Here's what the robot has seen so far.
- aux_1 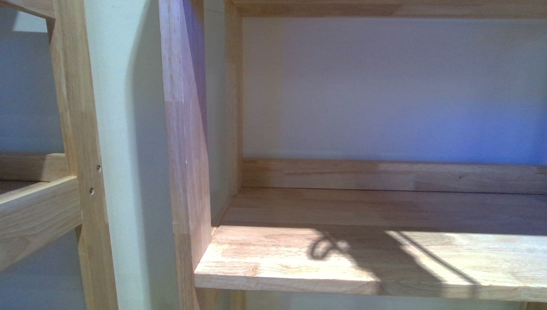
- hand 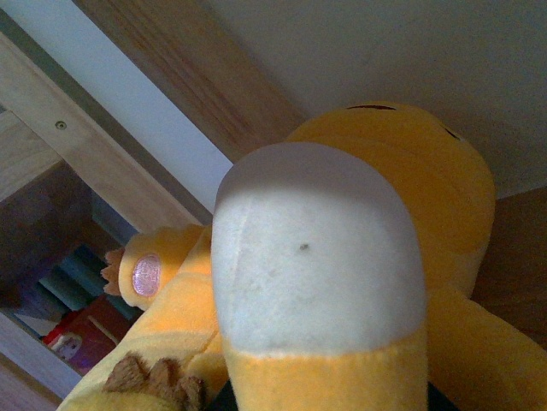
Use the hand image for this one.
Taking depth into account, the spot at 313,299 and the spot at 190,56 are 0.20 meters apart.
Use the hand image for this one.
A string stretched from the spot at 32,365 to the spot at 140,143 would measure 0.29 meters.
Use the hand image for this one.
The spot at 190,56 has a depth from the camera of 0.22 meters.
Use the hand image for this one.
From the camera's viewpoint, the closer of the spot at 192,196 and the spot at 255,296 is the spot at 255,296.
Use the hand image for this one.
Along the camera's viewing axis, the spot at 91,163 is 0.43 meters out.
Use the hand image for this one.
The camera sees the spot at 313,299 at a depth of 0.07 meters.
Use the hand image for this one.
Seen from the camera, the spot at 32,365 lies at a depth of 0.35 meters.
